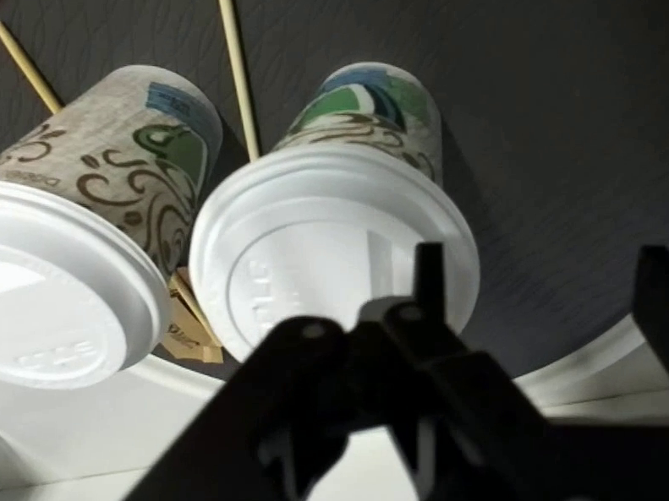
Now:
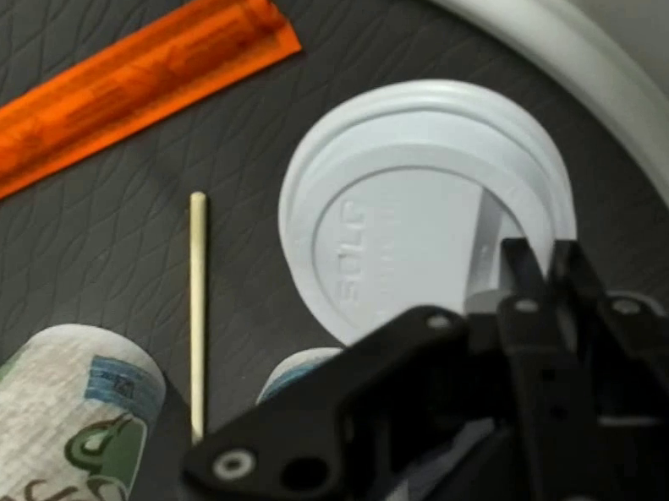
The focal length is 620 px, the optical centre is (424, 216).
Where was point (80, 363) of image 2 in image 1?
[140, 85]
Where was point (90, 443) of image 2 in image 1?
[154, 136]
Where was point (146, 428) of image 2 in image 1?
[206, 147]
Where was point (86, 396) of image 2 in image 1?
[147, 106]
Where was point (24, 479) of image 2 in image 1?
[101, 147]
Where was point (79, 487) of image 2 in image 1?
[149, 163]
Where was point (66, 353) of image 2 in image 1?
[127, 80]
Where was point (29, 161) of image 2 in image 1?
out of view
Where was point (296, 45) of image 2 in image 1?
out of view
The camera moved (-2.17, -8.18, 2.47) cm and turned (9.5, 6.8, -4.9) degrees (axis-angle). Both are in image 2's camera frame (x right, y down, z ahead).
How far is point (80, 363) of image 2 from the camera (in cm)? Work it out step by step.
Match in image 1: (140, 85)
Lens distortion: small
Corrected for the turn = (140, 85) rotated by (-9.5, -6.8, 4.9) degrees = (63, 157)
Shift in y = 157 − 363 = -206 px
Pixels from centre = 157 − 216 = -59 px
Depth = (focal length × move down − pixels from centre × move ahead) ÷ shift = (620 × (-8.18) − (-59) × 2.47) ÷ (-206) = (-5071.6 − (-145.73)) ÷ (-206) = -4925.87 ÷ (-206) = 23.9 cm
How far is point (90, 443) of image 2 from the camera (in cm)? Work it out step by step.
Match in image 1: (154, 136)
Lens distortion: small
Corrected for the turn = (154, 136) rotated by (-9.5, -6.8, 4.9) degrees = (69, 210)
Shift in y = 210 − 443 = -233 px
Pixels from centre = 210 − 216 = -6 px
Depth = (focal length × move down − pixels from centre × move ahead) ÷ shift = (620 × (-8.18) − (-6) × 2.47) ÷ (-233) = (-5071.6 − (-14.82)) ÷ (-233) = -5056.78 ÷ (-233) = 21.7 cm
